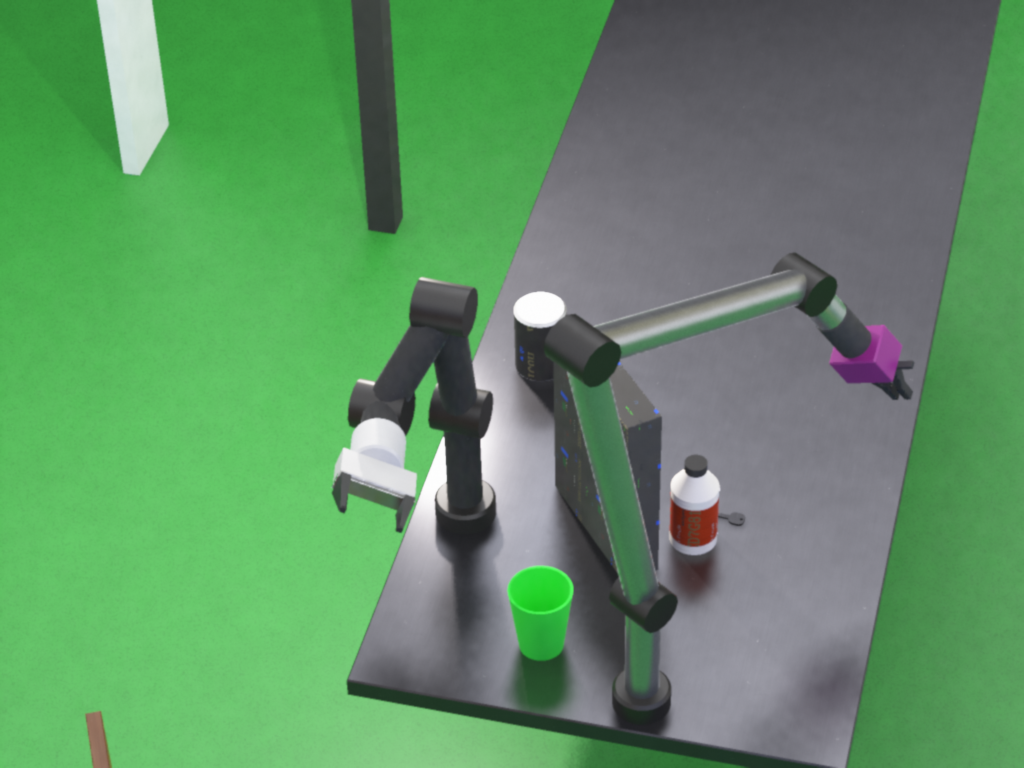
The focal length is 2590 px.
In this image, the depth of the cup at (540, 610) is roughly 3.30 m.
The bottle at (694, 507) has a depth from the camera of 3.35 m.
Measured from the camera, the key at (733, 518) is 3.45 m away.
Relative to the camera, the can at (534, 332) sits at a depth of 3.60 m.
The estimated depth of pixel (401, 408) from the camera is 3.21 m.
